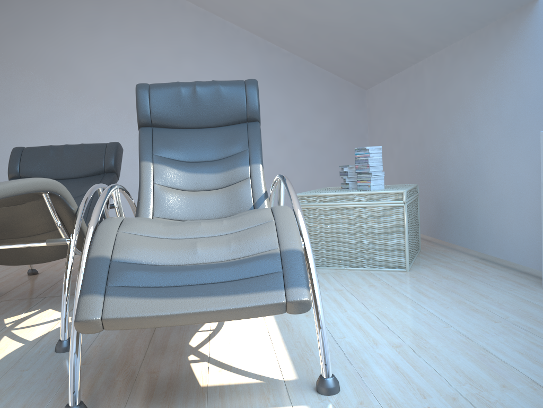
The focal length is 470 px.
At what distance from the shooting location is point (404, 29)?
3484 millimetres

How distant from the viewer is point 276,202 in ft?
17.4

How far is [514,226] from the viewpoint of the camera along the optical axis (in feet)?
9.22

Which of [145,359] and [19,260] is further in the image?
[19,260]

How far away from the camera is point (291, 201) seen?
1.85 m

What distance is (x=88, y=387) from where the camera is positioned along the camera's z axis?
1589 millimetres

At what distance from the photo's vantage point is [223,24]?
5.10 m

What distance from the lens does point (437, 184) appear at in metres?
3.76

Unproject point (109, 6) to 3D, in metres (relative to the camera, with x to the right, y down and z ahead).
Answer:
(-1.71, -2.08, 4.96)

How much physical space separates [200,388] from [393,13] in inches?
112

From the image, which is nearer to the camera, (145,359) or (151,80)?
(145,359)

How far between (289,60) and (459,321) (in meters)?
3.87

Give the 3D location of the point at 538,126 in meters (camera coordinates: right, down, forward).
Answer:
(1.45, -0.42, 2.55)

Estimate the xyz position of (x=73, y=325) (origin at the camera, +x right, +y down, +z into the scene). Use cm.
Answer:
(-61, 37, 145)

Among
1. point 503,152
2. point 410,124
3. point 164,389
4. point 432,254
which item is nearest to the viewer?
point 164,389

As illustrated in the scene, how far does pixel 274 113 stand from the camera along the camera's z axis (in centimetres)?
523

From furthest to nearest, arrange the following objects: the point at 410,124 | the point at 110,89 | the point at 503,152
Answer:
the point at 110,89 > the point at 410,124 > the point at 503,152

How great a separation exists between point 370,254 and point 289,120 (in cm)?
259

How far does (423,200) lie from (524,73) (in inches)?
61.6

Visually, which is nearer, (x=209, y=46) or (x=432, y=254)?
(x=432, y=254)

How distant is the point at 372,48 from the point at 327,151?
4.82 ft

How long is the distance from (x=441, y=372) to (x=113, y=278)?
1081mm

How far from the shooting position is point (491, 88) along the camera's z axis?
2.95 meters
